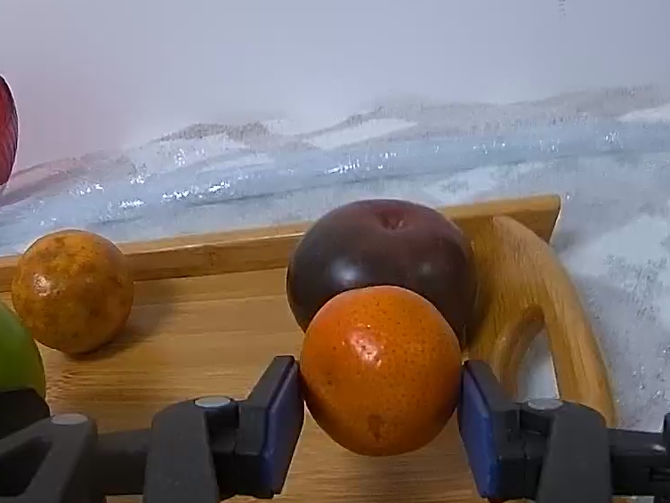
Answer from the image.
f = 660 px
Would a ruler show the orange at (380, 361) as wider than 0.63 inches?
Answer:
Yes.
What is the direct line distance between the wooden tray at (212, 317) and the orange at (380, 361)? Give it in inches. Digits only.
Answer:
6.3
Which has the larger depth value, the orange at (380, 361) or the dark purple fruit at (375, 240)?
Answer:
dark purple fruit
